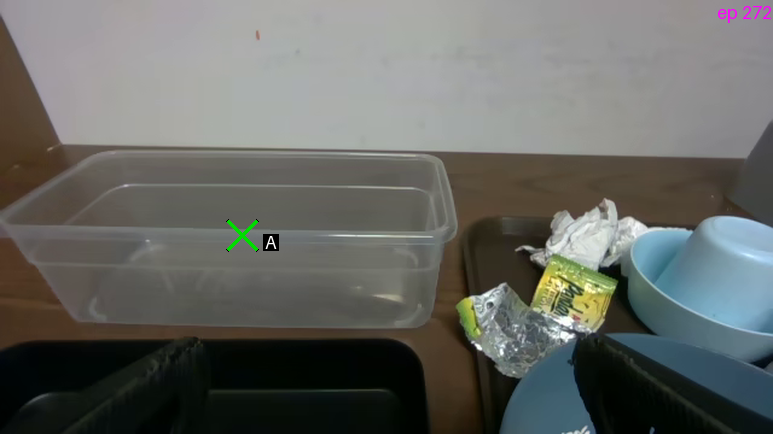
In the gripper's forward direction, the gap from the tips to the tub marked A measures 15.6 centimetres.
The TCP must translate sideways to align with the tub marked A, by 9.7 centimetres left.
